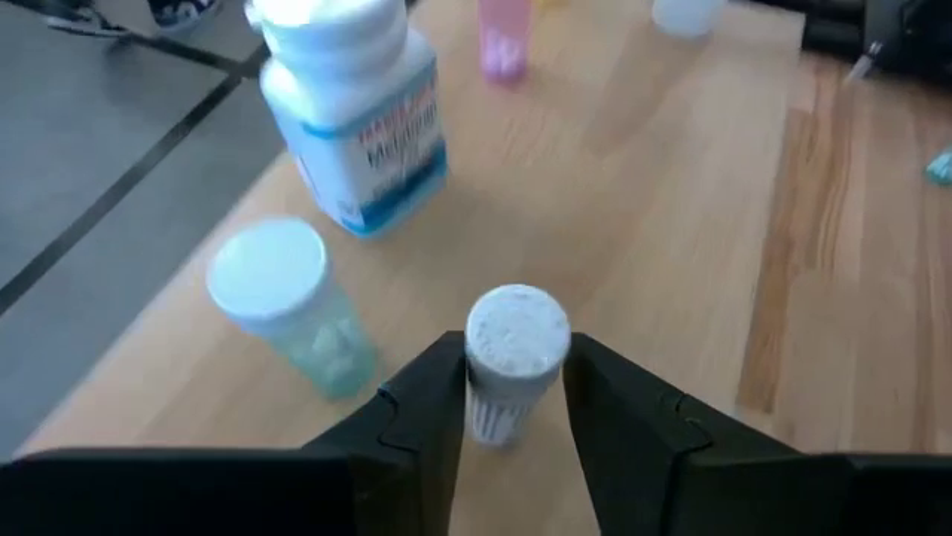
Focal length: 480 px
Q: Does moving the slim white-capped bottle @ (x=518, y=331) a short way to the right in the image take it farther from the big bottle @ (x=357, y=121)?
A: yes
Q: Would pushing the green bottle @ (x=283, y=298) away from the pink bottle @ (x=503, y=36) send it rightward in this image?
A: no
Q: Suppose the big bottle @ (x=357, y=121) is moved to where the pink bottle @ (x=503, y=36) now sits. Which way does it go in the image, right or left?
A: right
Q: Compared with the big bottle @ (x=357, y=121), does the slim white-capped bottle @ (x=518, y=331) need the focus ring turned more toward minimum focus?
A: yes
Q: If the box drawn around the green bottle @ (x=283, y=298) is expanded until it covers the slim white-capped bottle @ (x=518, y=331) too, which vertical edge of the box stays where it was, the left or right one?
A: left
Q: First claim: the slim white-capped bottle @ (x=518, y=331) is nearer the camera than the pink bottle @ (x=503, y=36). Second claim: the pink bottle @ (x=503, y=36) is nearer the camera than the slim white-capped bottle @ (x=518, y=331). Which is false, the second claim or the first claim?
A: the second claim
